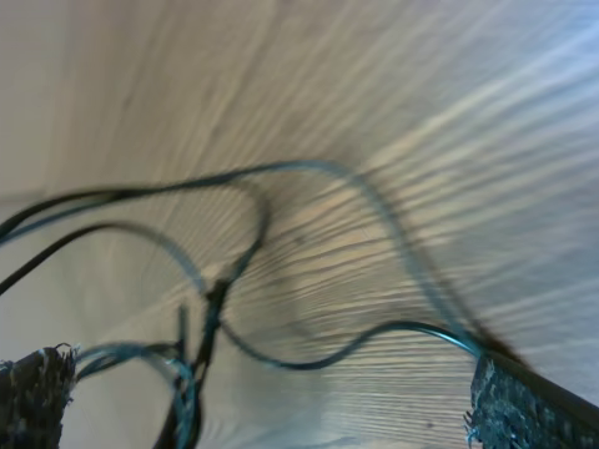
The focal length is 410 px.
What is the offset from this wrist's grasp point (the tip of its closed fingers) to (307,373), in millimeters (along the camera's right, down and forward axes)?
(11, 81, 219)

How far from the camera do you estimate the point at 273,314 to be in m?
0.326

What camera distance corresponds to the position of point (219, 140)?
32.0 centimetres

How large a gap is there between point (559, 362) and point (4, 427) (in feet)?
0.638

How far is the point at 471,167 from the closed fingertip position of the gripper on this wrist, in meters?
0.132

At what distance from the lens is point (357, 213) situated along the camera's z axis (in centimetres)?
23.6

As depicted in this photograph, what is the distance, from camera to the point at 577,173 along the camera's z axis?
153mm

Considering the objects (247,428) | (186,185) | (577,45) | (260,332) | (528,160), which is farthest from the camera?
(247,428)

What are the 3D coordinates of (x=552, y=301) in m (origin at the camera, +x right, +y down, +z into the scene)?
(0.104, 0.032, 0.171)

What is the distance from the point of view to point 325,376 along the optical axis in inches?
11.73

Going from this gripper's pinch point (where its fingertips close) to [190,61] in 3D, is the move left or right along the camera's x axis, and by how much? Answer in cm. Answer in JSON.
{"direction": "left", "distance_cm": 8.3}

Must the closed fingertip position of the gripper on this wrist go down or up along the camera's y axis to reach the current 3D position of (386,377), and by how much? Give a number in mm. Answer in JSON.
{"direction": "down", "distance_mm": 59}

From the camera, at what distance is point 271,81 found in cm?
25.9

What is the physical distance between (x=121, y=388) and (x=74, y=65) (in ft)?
2.140

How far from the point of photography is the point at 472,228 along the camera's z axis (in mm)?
188

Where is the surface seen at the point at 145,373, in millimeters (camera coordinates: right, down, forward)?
(-259, 250, 666)

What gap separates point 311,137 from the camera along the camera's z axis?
246 mm

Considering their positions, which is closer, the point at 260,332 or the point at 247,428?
the point at 260,332

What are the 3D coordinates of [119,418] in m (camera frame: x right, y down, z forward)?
(-0.418, 0.449, 0.914)

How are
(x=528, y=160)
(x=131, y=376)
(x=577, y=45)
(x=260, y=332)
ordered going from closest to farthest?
(x=577, y=45) → (x=528, y=160) → (x=260, y=332) → (x=131, y=376)

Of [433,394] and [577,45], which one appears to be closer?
[577,45]

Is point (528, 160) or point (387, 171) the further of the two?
point (387, 171)

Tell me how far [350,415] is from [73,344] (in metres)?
0.852

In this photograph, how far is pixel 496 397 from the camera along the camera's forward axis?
8.8cm

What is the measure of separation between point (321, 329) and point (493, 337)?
121mm

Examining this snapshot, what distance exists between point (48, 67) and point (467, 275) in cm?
64.3

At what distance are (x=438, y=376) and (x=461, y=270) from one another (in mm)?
65
